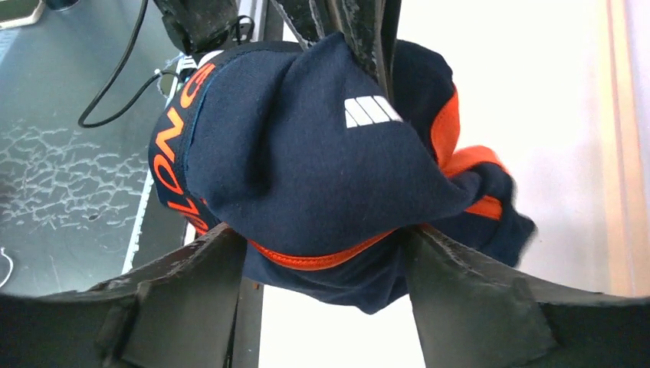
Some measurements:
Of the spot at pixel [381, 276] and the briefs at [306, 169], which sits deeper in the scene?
The spot at pixel [381, 276].
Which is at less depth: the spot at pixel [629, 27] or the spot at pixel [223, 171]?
The spot at pixel [223, 171].
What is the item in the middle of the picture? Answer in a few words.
Navy briefs with orange trim
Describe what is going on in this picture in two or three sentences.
A crumpled navy blue garment with orange trim and orange lettering is bunched up in the middle, with dark gripper parts touching it from above. Two blurry dark gripper fingers reach in from the bottom edge. Behind them are a white surface and, on the left, a dark grey-green surface with a black cable over it.
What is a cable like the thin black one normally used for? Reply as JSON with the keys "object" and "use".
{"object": "thin black cable", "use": "carrying electrical power or signals"}
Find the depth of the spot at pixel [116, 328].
About 0.056 meters.
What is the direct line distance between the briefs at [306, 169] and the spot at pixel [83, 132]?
About 0.529 meters.
